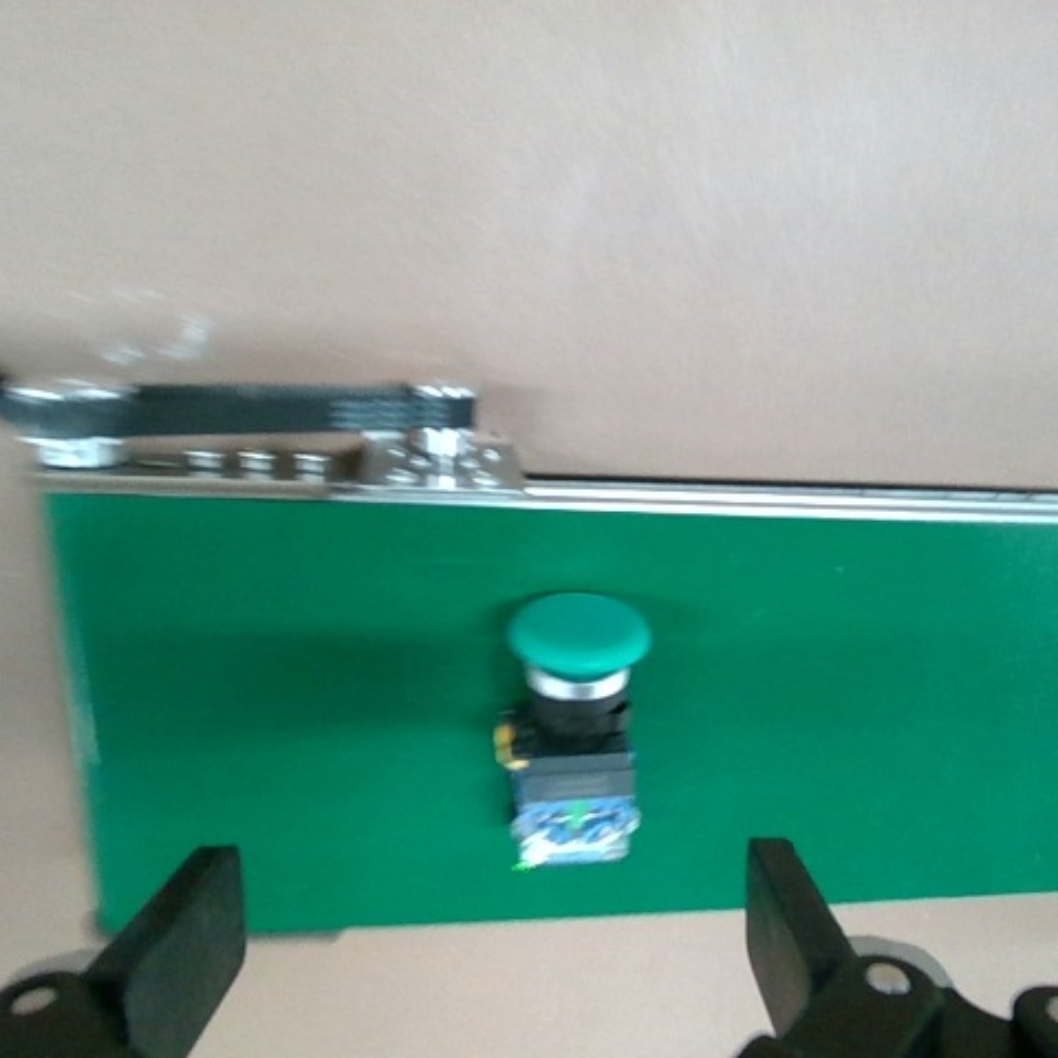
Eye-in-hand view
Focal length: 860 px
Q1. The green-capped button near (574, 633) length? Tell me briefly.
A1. Probably 4.1 cm.

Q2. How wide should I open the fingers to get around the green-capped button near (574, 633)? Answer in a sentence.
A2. It measures about 2.6 cm.

